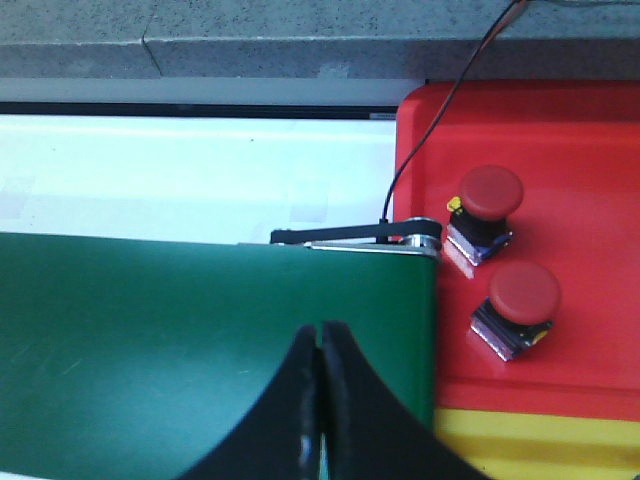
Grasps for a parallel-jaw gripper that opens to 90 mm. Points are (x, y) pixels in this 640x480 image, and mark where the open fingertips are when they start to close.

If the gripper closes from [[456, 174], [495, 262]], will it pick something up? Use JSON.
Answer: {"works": true}

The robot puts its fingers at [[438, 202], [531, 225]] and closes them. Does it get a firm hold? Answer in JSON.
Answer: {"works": true}

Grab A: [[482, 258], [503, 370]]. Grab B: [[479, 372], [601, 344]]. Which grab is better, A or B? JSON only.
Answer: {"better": "A", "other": "slips"}

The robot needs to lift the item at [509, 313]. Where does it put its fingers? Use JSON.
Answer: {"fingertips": [[467, 284], [563, 337]]}

